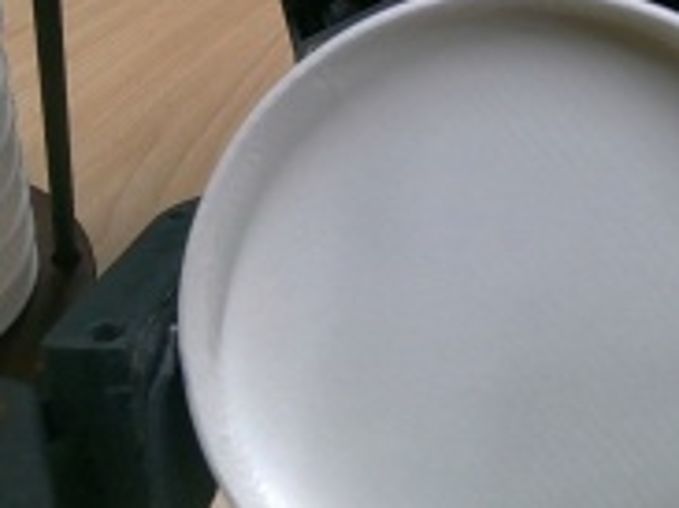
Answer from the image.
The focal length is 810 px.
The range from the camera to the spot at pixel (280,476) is 79 mm.
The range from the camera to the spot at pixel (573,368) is 74 mm.
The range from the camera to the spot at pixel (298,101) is 73 mm.
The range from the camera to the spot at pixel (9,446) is 65 mm.
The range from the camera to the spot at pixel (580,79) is 70 mm.
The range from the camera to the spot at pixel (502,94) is 72 mm.
